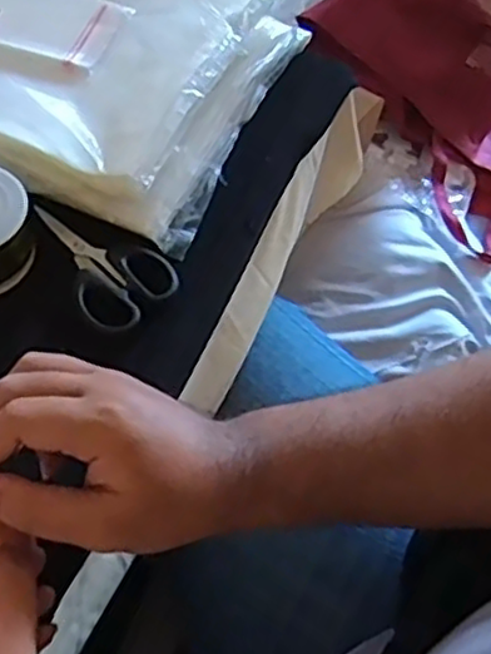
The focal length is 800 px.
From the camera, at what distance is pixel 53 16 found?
1.878 feet

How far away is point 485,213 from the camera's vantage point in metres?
1.236

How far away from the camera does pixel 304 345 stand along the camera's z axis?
1.970ft

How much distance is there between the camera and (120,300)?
49.3 cm

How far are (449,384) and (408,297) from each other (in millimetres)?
672

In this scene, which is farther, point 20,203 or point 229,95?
point 229,95

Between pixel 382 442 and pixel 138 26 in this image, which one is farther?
pixel 138 26

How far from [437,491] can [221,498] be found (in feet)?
0.360

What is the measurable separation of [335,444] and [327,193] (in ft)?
1.348

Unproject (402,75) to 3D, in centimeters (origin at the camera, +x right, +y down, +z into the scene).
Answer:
(25.1, -39.9, 122.0)

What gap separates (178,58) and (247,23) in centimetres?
7.2

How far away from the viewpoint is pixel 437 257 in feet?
3.689

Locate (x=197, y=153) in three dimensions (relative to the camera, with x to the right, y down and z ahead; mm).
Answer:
(-34, -121, 544)

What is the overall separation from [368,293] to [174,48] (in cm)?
57.8

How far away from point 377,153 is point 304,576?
2.619 feet

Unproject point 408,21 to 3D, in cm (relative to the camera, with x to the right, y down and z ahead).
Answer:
(26.1, -48.2, 119.9)

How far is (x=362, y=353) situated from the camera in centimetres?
105.5

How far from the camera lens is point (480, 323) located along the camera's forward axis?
1112 millimetres

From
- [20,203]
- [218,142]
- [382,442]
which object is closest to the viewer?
[382,442]

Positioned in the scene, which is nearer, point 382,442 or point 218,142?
point 382,442

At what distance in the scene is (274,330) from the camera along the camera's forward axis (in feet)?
1.926

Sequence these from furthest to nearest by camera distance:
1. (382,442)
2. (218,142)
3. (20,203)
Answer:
(218,142)
(20,203)
(382,442)

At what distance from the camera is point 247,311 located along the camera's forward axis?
57.4 centimetres
